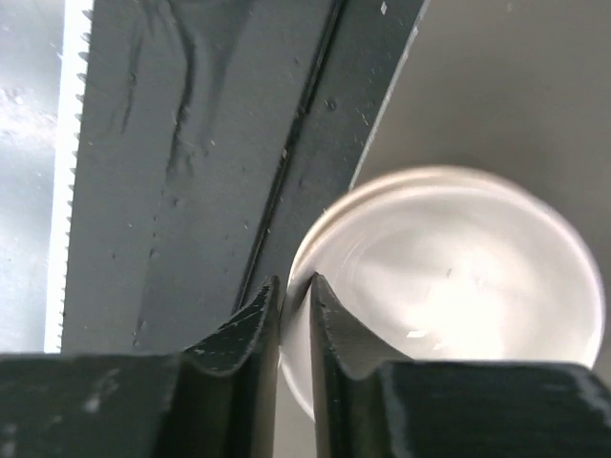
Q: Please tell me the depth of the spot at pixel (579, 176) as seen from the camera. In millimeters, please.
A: 187 millimeters.
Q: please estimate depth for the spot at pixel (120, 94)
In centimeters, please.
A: 19.7 centimeters.
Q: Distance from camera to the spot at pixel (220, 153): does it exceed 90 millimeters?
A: Yes.
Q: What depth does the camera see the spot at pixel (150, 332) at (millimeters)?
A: 257 millimeters.
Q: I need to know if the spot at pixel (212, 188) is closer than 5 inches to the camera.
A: No.
